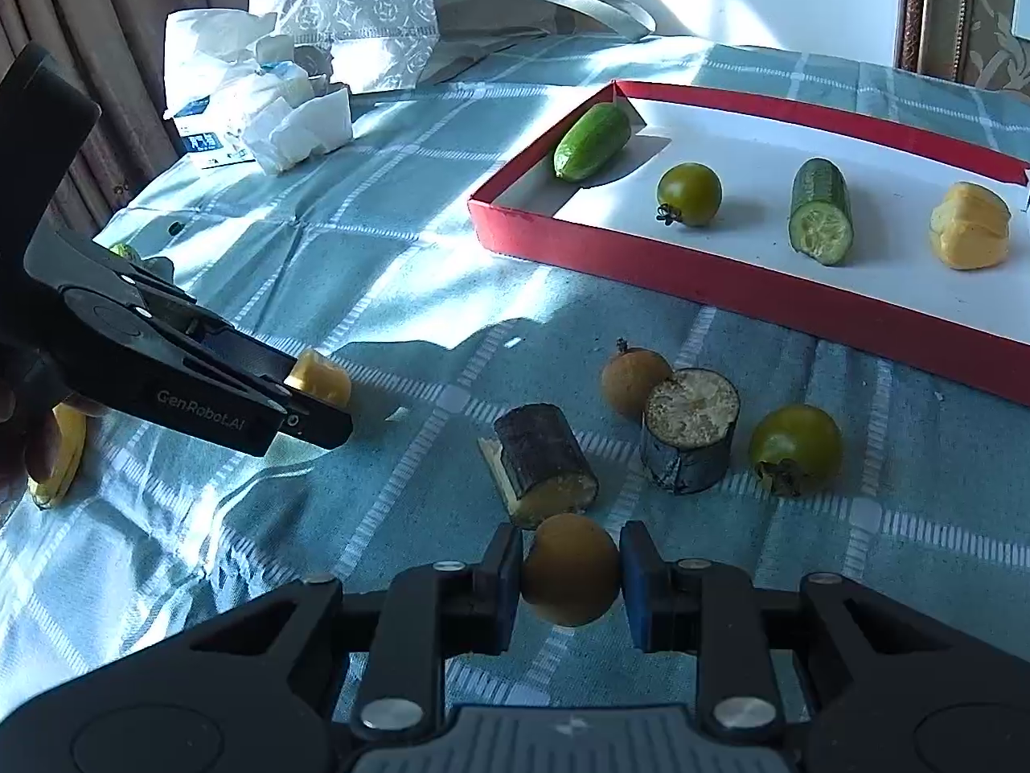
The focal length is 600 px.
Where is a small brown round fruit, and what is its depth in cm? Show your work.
Position in the image: (570, 569)
Endpoints: (571, 513), (571, 627)
Size in pixels = 627 − 513 = 114 px
Real size ≈ 2.6 cm
Distance from the camera = focal length × real size / size in pixels = 600 × 2.6 / 114 = 13.7 cm
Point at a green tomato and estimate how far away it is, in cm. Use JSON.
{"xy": [797, 449], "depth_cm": 19.3}
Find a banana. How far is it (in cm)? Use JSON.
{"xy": [68, 454], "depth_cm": 25.9}
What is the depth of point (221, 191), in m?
0.47
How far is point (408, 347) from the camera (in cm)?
29.1
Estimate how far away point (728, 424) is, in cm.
20.1
